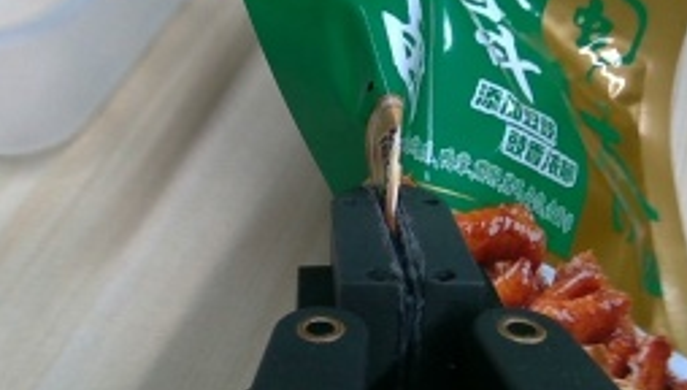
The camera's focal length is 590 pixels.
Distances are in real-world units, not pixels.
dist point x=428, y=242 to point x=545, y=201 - 64 mm
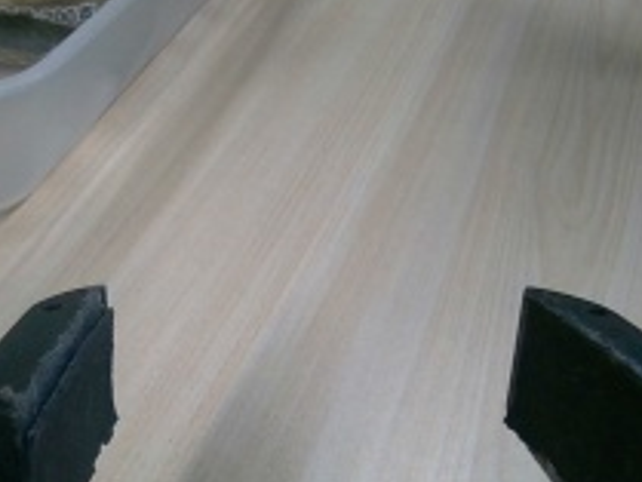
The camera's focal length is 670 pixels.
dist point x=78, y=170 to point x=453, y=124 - 141 mm
